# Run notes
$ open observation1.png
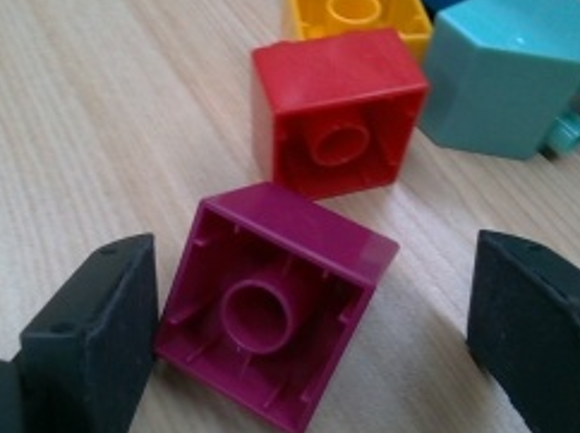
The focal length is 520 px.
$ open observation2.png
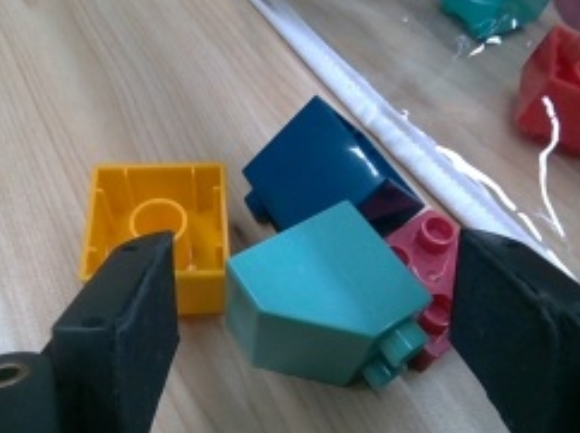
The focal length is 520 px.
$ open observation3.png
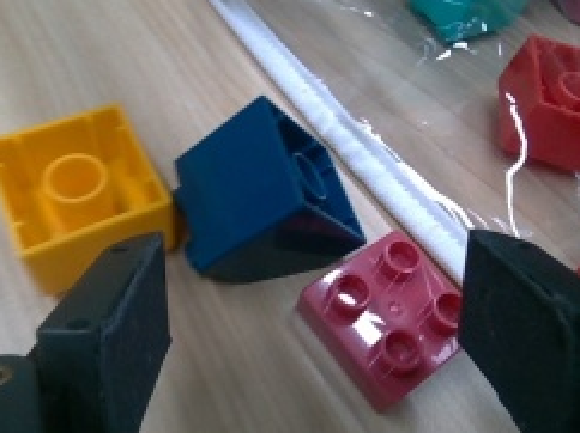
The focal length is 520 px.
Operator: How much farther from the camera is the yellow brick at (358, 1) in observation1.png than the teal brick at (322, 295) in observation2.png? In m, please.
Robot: 0.027
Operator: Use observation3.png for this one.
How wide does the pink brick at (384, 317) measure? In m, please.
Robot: 0.032
